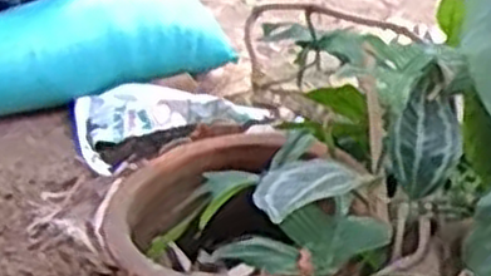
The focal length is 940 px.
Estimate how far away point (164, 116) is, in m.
1.688
